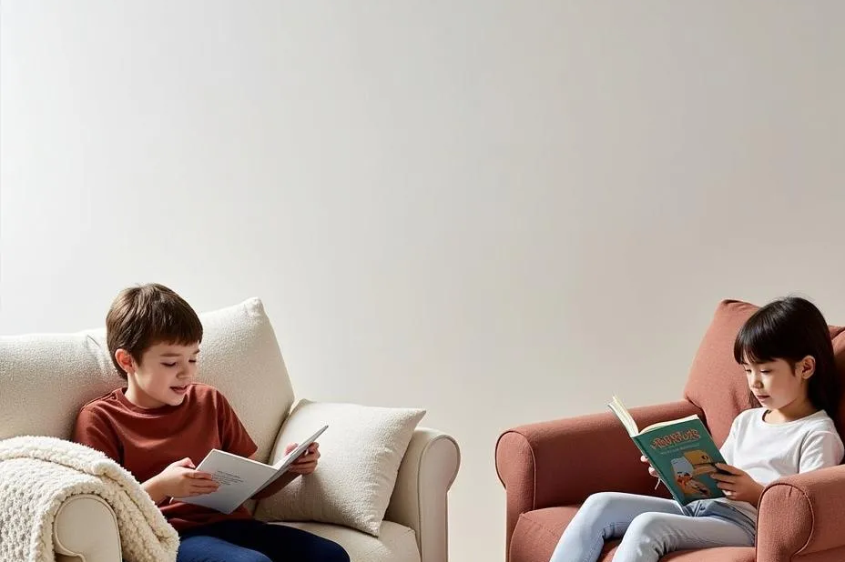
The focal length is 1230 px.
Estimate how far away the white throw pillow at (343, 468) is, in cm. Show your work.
Edge pixels: (257, 516), (424, 410)
Physical span ≈ 42.6 cm
Apparent span = √((424 - 257)² + (516 - 410)²) = 198 px
Distance from the camera = focal length · physical span / apparent span = 1230 · 42.6 / 198 = 264.6 cm
